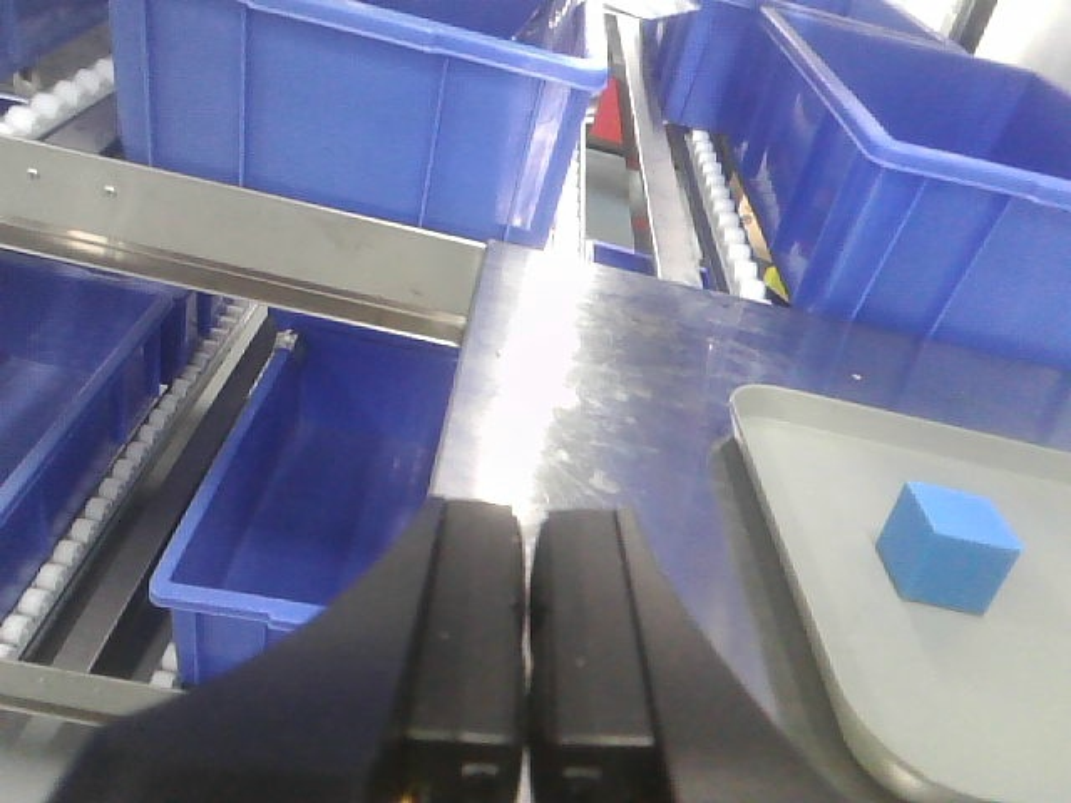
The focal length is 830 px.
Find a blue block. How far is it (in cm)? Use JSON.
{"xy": [949, 542], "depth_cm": 31.0}
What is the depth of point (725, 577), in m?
0.324
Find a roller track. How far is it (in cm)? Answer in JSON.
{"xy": [84, 521], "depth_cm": 96.3}
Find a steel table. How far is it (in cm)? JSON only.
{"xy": [586, 370], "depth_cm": 44.7}
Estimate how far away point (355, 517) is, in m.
1.027
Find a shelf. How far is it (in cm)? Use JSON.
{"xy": [236, 243], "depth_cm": 61.2}
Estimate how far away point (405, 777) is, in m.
0.073
